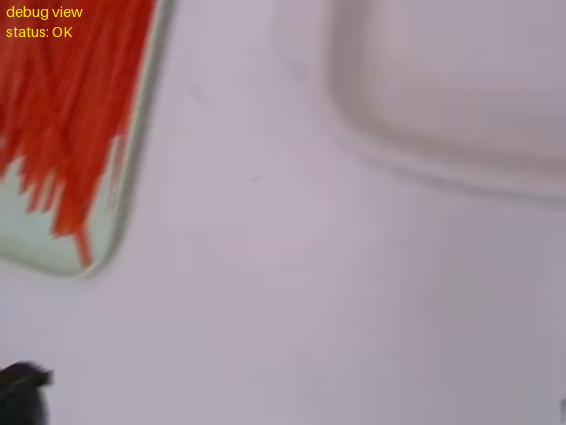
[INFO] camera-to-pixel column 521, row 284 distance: 0.275 metres
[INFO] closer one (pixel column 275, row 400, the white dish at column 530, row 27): the white dish at column 530, row 27
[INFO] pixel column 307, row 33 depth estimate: 0.266 metres
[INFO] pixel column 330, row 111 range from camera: 0.263 metres
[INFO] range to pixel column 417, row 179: 0.290 metres
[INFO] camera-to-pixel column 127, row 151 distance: 0.335 metres
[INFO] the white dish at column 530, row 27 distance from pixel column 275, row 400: 0.242 metres
